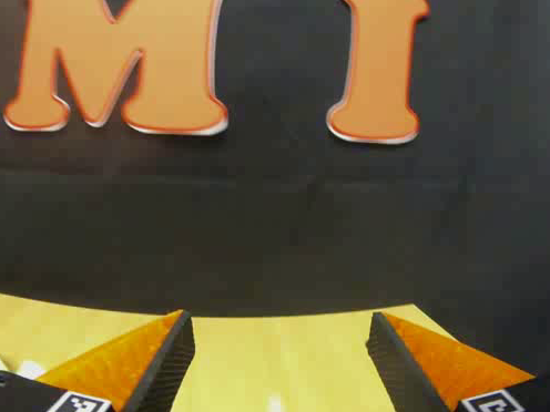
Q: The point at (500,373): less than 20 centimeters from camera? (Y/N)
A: Y.
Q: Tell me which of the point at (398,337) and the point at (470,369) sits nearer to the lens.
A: The point at (470,369).
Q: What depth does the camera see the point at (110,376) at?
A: 9.1 centimeters.
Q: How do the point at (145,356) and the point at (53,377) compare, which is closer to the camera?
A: The point at (53,377).
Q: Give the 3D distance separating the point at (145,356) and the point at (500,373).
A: 11.8 centimeters.
